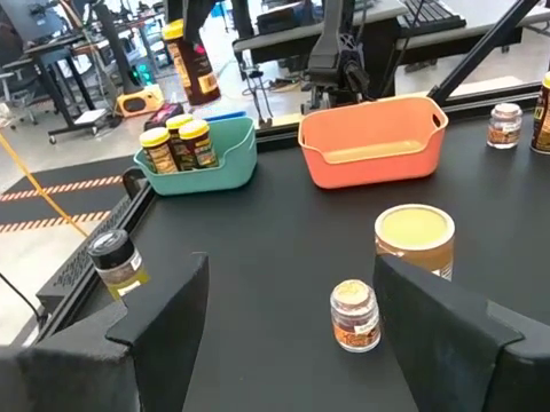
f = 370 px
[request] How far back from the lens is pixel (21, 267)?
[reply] I'd say 2130 mm.
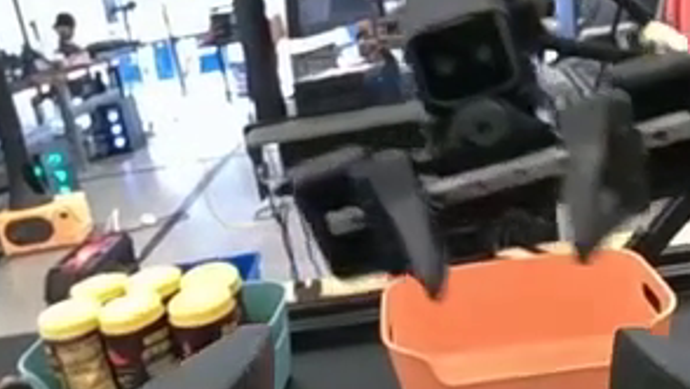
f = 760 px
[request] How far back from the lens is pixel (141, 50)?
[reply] I'd say 5012 mm.
